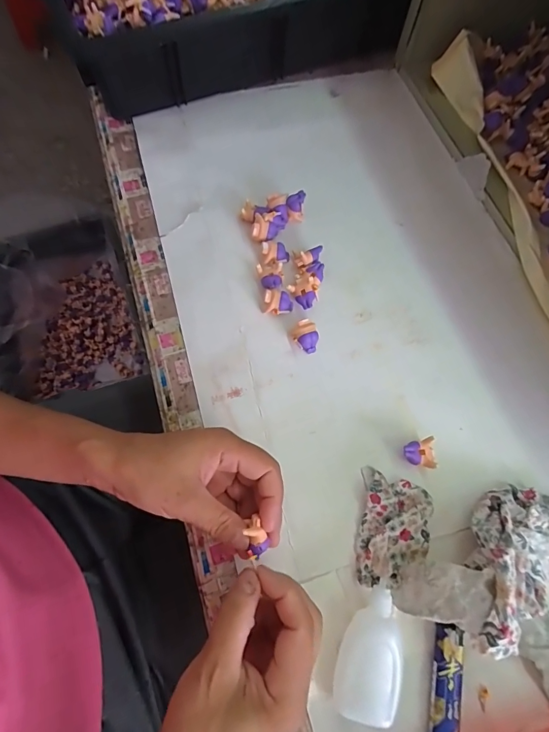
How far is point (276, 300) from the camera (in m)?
0.37
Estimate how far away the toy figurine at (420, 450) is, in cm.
33.8
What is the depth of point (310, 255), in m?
0.39
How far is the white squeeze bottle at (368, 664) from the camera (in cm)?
28.0
